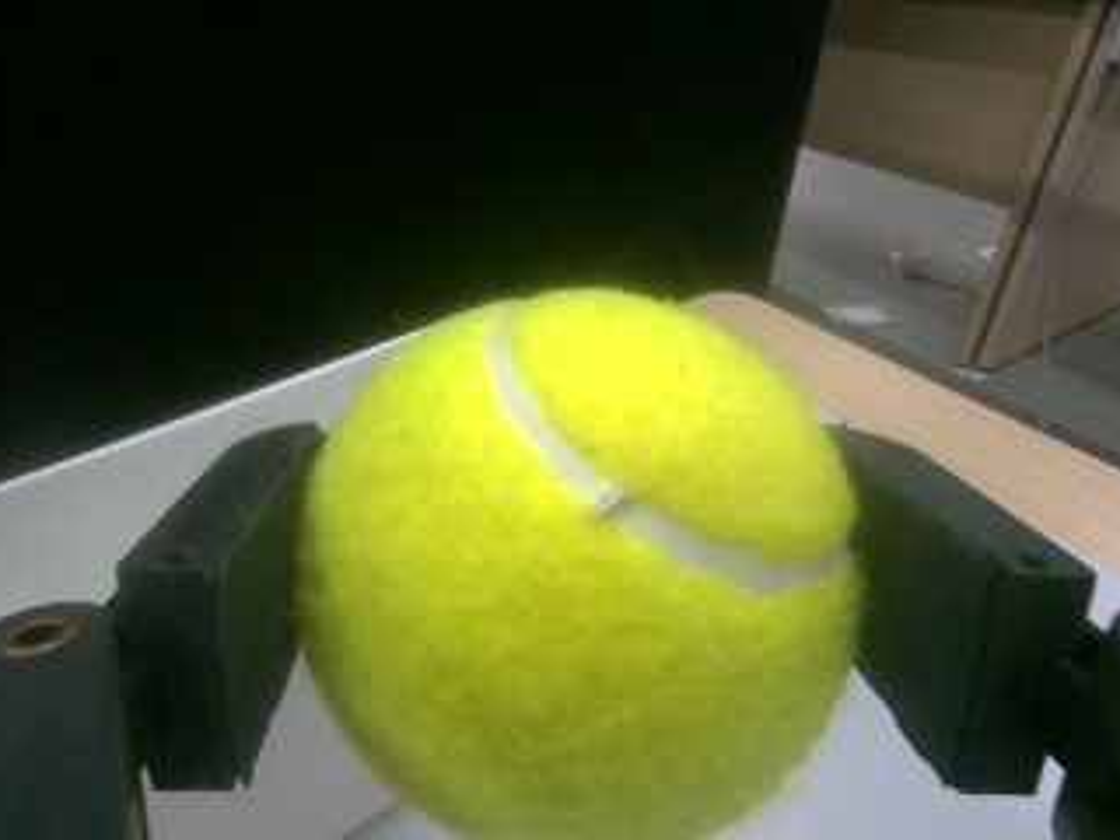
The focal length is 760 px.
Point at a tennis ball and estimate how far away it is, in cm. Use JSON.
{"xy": [575, 579], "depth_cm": 7.0}
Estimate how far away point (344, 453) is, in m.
0.08
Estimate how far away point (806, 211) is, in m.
2.34
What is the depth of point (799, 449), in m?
0.08
